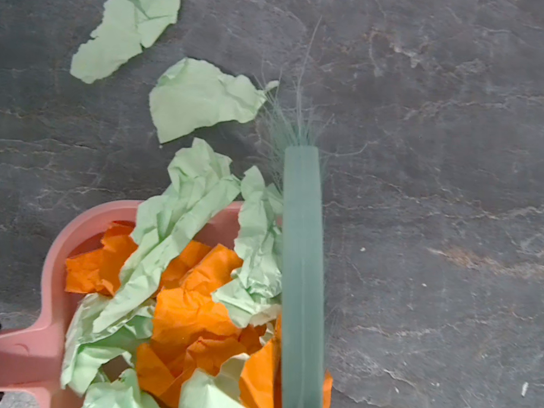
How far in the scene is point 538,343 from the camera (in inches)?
9.99

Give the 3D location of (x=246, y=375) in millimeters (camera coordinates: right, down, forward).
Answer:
(-10, 68, 164)

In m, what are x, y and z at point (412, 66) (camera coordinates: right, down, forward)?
(0.092, -0.083, 0.259)

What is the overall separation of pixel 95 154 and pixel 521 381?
0.305m

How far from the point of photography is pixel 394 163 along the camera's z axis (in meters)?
0.254

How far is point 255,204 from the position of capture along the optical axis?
0.636ft

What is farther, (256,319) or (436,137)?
(436,137)

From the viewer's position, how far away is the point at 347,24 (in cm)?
25.7

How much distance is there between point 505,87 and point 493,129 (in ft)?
0.092

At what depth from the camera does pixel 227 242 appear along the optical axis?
0.223 metres

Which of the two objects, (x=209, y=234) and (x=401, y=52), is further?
(x=401, y=52)

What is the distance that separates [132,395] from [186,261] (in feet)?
0.209

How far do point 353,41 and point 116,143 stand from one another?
157 mm

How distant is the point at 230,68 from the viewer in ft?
0.825

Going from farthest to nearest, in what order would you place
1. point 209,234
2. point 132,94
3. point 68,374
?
point 132,94 → point 209,234 → point 68,374

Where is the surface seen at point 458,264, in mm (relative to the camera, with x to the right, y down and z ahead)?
(123, 38, 253)

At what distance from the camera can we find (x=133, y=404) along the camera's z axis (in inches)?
6.46

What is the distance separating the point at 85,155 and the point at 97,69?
0.152ft

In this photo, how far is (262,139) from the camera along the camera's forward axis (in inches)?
9.84

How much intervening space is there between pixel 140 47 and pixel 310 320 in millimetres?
208

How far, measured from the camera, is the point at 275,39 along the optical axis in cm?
25.4

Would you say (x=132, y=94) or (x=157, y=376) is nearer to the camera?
(x=157, y=376)

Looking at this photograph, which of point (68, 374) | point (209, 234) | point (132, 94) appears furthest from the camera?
point (132, 94)
